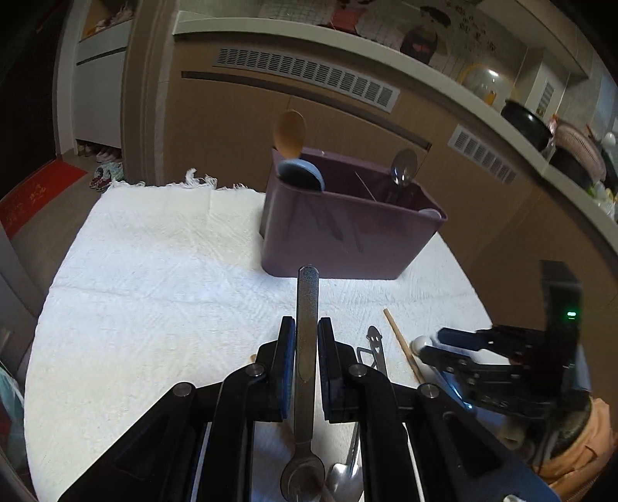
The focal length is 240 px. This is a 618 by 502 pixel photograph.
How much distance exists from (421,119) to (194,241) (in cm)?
66.9

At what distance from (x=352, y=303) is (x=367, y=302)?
1.9cm

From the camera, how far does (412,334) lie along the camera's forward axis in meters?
0.243

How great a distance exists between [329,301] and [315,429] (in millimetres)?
127

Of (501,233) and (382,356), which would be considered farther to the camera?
(501,233)

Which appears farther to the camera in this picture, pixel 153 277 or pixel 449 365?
pixel 153 277

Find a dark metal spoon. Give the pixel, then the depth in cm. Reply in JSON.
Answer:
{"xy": [307, 309], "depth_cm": 12.4}

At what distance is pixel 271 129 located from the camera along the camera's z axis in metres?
0.675

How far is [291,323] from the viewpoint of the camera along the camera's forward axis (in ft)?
0.387

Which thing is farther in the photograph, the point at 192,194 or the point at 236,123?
the point at 236,123

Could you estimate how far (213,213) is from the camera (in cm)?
27.6

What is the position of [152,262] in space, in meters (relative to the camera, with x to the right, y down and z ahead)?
(-0.156, 0.000, 0.203)

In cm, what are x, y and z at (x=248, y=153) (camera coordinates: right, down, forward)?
(-20.6, -38.2, 75.4)

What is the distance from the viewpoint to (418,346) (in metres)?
0.220

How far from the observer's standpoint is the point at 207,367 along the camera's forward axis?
0.160 meters

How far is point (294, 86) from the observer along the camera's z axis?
1.857 feet

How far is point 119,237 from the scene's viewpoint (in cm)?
20.6

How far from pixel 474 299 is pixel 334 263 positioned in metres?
0.274
